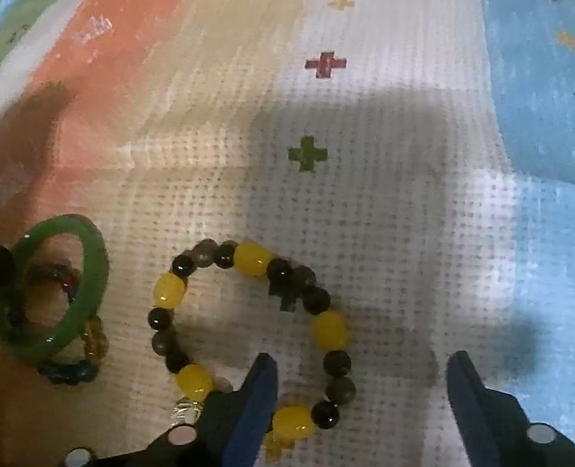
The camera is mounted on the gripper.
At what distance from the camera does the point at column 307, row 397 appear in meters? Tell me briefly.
The depth is 0.124 meters.
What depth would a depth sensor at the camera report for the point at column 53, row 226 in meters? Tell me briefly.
Roughly 0.170 meters.
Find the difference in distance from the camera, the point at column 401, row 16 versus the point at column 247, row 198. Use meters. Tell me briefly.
0.030 meters more distance.
